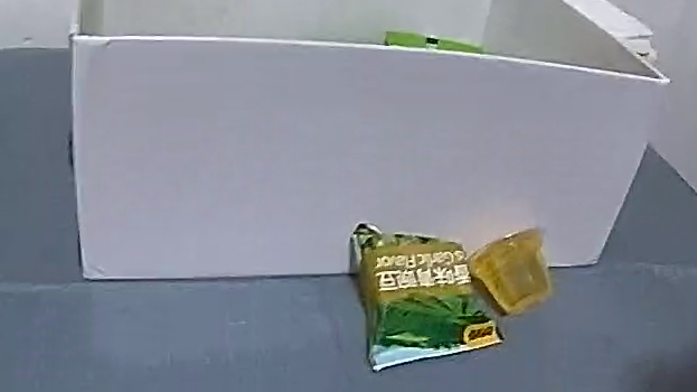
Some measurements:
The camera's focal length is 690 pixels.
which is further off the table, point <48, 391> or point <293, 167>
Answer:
point <293, 167>
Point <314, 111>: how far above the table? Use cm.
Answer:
9.1 centimeters
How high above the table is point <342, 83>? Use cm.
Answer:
10.4 centimeters
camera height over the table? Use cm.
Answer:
21.4 centimeters
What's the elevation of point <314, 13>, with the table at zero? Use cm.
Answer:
6.6 centimeters
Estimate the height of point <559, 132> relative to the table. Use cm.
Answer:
8.8 centimeters
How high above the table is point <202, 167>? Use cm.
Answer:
6.3 centimeters
